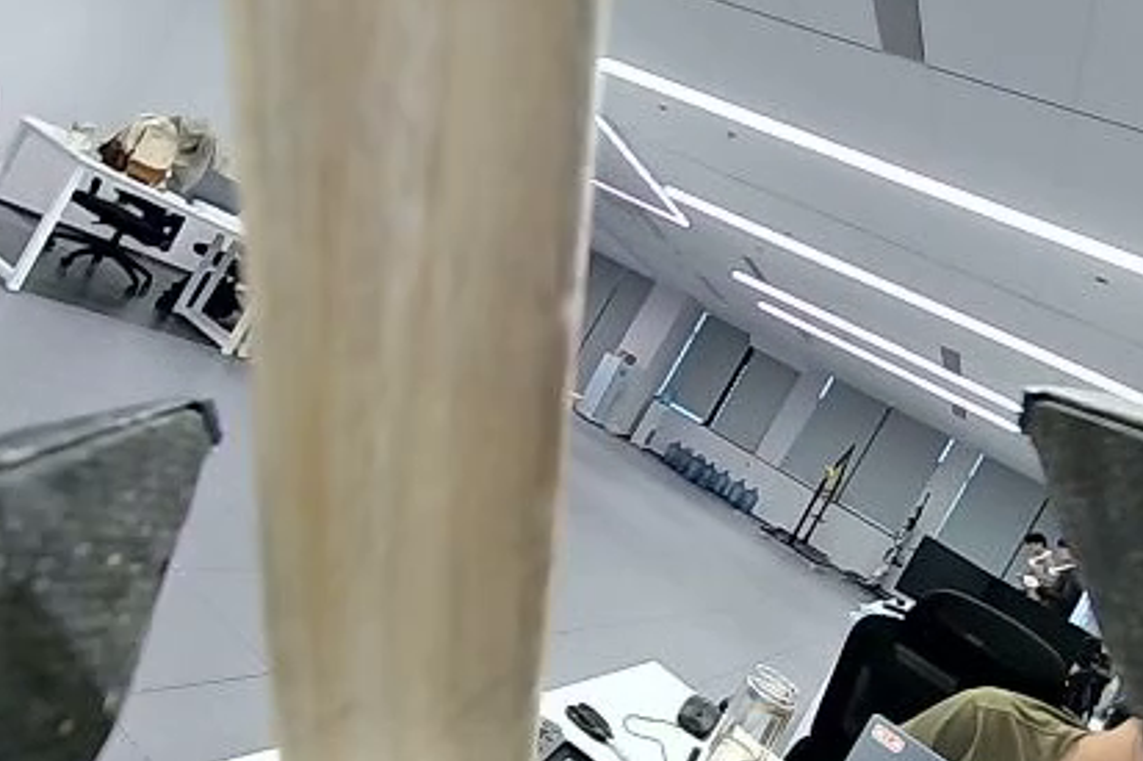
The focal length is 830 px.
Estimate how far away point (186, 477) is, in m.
0.095
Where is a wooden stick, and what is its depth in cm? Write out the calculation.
Pixel: (408, 477)
Opposite edges: (255, 433), (567, 412)
Apparent size = sqrt((567 - 255)^2 + (433 - 412)^2) = 313 px
True size: about 2.5 cm
Depth = focal length * true size / apparent size = 830 * 2.5 / 313 = 6.6 cm
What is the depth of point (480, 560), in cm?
7.2
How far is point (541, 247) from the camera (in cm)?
6.6
